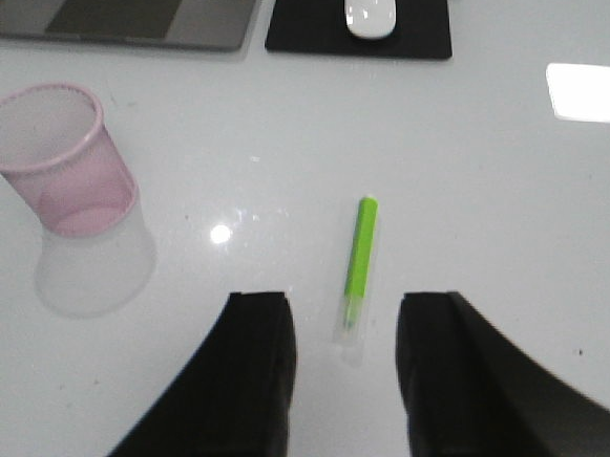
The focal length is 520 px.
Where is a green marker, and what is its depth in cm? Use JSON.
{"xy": [359, 259], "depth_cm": 40.5}
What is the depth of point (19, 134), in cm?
40.2
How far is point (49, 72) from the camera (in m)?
0.544
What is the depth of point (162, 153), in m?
0.484
